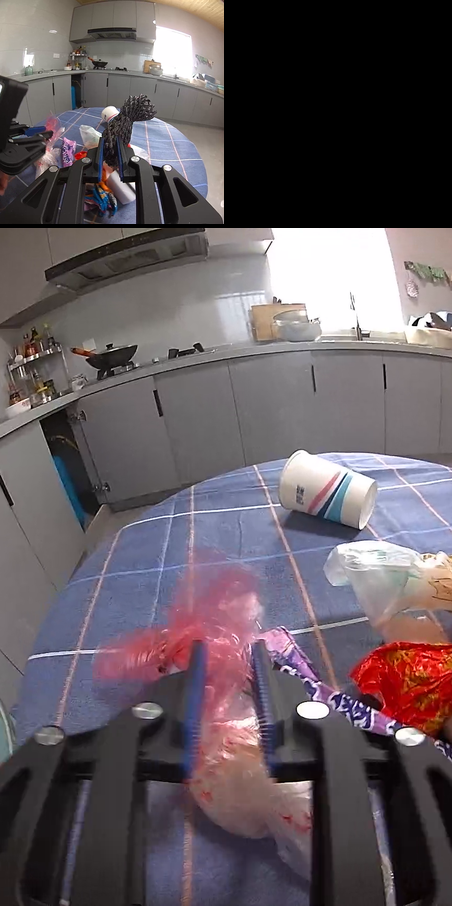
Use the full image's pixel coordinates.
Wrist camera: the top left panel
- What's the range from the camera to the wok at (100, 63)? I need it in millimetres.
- Close to 1843 mm.
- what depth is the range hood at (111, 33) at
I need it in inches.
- The depth is 66.5 in.
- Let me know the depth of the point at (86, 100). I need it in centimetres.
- The point at (86, 100) sits about 196.2 cm away.
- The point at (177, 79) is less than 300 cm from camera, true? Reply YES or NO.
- YES
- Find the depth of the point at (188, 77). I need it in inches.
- It's about 72.6 in away.
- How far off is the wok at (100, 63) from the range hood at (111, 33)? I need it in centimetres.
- Straight line: 69.1 cm.
